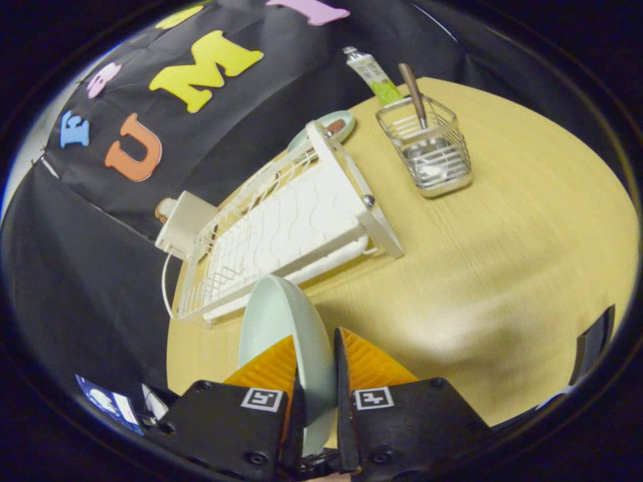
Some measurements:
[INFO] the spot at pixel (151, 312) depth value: 71.0 cm
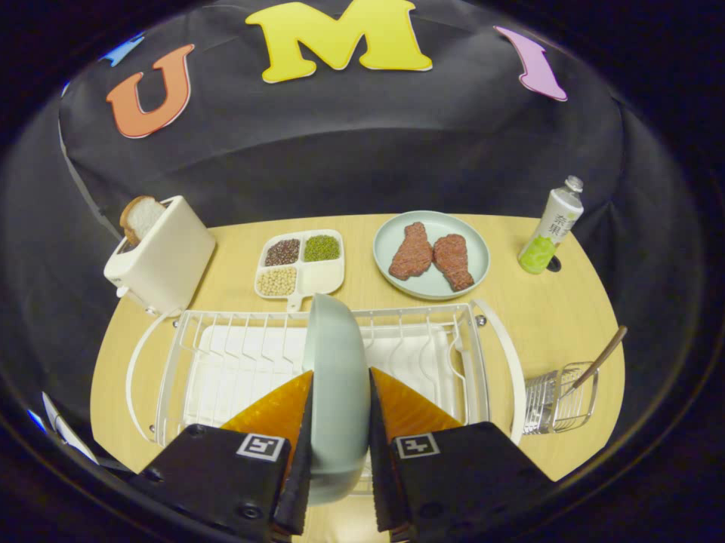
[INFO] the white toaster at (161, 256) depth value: 30.2 cm
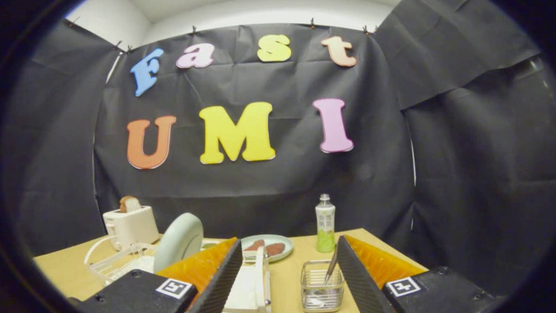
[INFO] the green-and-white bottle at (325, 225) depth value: 53.2 cm
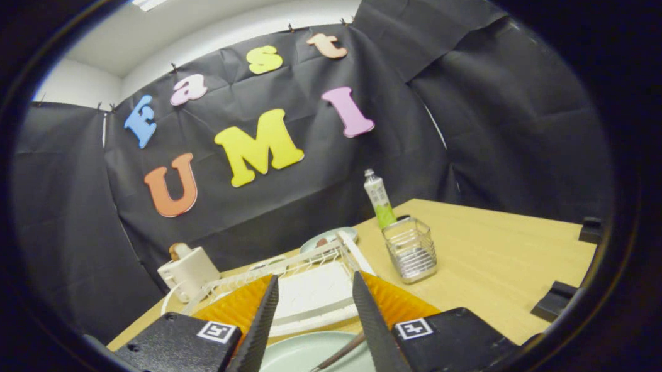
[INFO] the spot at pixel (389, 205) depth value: 60.5 cm
